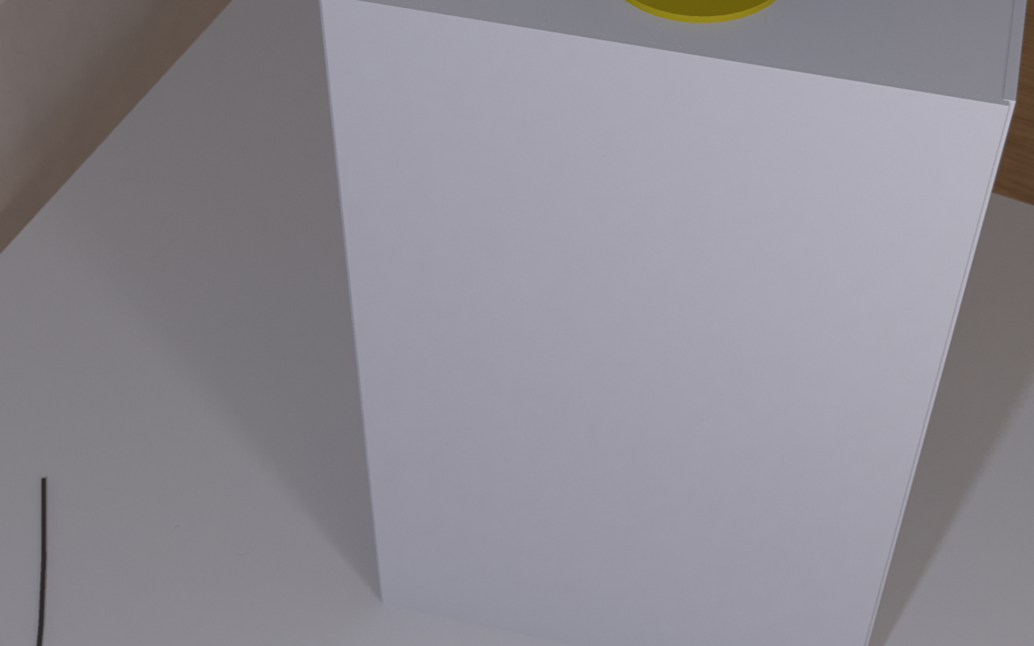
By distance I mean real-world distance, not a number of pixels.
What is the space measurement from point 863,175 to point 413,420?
356mm

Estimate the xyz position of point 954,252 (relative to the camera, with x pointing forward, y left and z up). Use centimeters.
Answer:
(91.6, -21.6, 3.5)

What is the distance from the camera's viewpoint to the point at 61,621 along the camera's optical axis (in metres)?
1.293

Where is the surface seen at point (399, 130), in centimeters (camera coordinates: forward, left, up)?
(94.8, 6.0, 9.9)

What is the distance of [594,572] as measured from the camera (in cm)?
120.6

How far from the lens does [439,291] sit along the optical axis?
1034mm

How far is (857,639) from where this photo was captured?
1188 mm

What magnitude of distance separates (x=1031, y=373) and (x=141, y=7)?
856 millimetres

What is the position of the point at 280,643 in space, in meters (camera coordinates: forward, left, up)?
(1.281, 0.163, -0.222)

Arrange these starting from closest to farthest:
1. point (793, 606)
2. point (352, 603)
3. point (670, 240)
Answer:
point (670, 240)
point (793, 606)
point (352, 603)

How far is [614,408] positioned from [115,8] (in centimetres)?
79.4

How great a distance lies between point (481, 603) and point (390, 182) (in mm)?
396

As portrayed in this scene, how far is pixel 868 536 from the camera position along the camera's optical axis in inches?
43.50

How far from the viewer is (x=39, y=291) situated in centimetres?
149.6

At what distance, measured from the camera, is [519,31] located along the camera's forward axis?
87.9 cm

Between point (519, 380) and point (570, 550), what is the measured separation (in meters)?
0.166

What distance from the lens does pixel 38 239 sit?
1534mm

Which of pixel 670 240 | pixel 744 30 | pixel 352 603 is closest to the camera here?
pixel 744 30

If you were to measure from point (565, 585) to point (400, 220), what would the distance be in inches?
13.24

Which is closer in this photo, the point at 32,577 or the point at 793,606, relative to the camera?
the point at 793,606

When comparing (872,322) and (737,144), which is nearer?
(737,144)

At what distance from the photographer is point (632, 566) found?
1.190m
